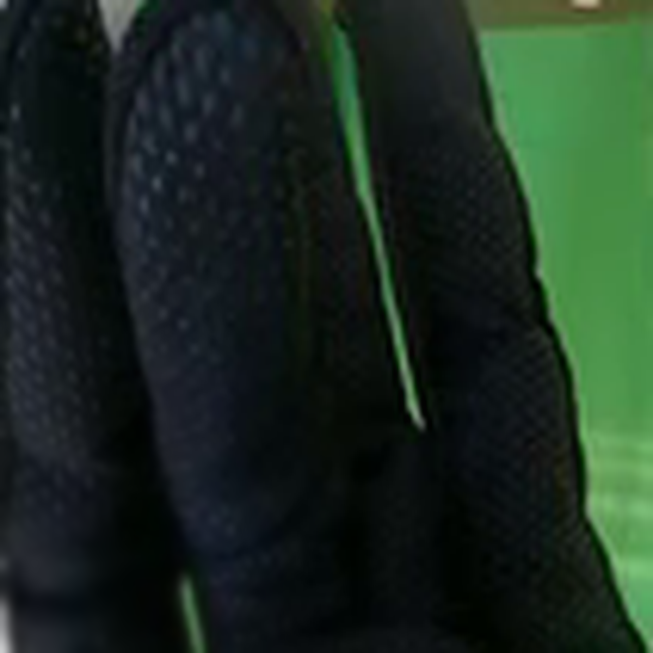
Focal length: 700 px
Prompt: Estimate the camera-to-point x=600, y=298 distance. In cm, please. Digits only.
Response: 69.3

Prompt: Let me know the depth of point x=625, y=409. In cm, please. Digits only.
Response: 68.3

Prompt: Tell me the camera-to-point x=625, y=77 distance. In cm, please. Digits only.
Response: 69.6

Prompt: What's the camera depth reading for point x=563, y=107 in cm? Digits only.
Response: 71.5

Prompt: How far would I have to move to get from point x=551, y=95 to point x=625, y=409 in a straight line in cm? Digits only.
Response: 19.4

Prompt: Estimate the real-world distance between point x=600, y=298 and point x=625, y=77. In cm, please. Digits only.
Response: 12.5

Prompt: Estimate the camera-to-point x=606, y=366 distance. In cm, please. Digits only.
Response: 68.9

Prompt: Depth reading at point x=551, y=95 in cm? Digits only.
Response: 71.9

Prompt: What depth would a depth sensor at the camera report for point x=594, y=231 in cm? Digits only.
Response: 69.7

